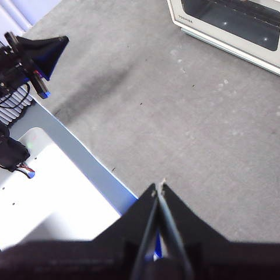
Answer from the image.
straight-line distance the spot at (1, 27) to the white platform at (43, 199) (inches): 46.6
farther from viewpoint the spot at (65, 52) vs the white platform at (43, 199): spot at (65, 52)
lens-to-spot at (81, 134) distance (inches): 23.6
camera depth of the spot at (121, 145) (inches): 21.9
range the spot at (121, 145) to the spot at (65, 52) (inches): 13.6
